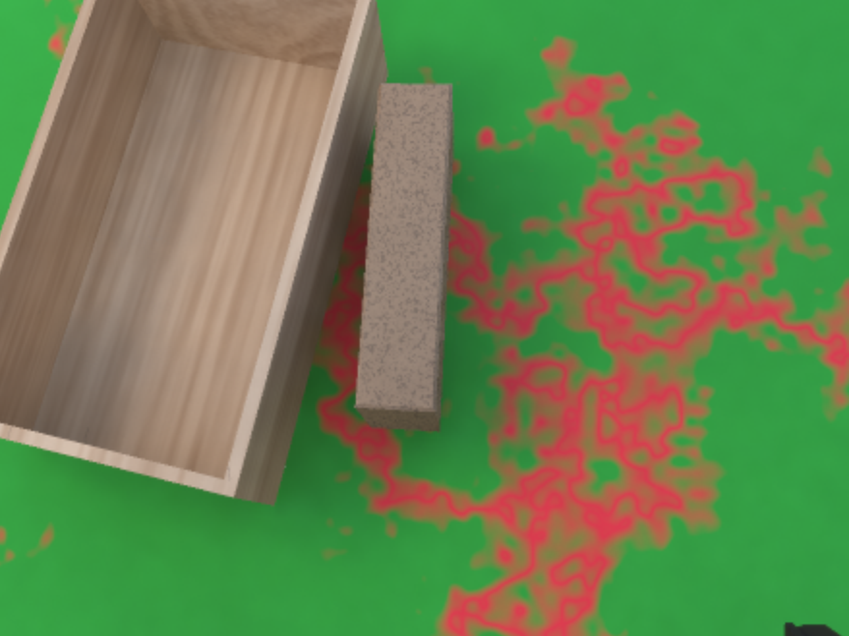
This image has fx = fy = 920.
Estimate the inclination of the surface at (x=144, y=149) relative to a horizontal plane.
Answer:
About 0 deg.
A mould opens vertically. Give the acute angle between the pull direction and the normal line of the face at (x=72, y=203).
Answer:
About 90 deg.
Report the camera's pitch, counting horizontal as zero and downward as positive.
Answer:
About 76 deg.
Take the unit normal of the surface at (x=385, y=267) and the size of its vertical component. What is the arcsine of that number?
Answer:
About 90 deg.
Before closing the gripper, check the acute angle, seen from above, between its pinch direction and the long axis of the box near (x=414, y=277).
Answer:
About 85 deg.
